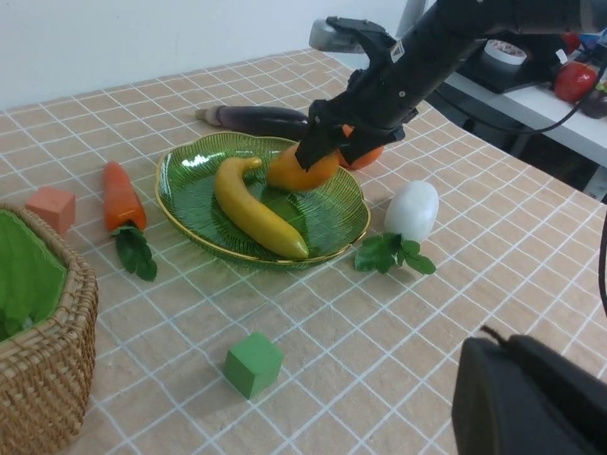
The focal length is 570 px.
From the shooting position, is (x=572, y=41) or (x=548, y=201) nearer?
(x=548, y=201)

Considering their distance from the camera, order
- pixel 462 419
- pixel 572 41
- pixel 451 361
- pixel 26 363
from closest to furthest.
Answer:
1. pixel 462 419
2. pixel 26 363
3. pixel 451 361
4. pixel 572 41

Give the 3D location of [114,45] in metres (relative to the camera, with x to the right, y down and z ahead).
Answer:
(-0.284, -0.273, 0.850)

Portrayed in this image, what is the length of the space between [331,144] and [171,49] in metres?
0.457

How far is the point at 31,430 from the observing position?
36.5 centimetres

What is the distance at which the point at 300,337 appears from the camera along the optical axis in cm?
56.9

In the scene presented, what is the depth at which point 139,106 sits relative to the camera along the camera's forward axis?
868 millimetres

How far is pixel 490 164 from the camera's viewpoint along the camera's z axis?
1.002 meters

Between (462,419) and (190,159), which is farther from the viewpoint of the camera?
(190,159)

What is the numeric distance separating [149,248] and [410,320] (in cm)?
29.6

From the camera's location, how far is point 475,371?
105mm

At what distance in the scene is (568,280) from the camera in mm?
764

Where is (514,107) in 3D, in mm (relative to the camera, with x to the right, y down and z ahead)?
(461, -263, 1284)

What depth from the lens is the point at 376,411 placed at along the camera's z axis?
0.520m

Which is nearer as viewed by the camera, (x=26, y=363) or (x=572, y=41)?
(x=26, y=363)

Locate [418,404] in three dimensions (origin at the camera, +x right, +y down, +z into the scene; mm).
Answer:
(107, 166, 538)

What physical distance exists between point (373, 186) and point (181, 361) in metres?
0.434

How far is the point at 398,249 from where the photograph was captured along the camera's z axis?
679mm

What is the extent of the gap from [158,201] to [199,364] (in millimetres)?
203

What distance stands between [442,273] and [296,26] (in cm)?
66.1

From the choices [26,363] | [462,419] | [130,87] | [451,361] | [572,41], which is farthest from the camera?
[572,41]

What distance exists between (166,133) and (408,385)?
19.47 inches

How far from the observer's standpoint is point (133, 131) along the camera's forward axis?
806 mm
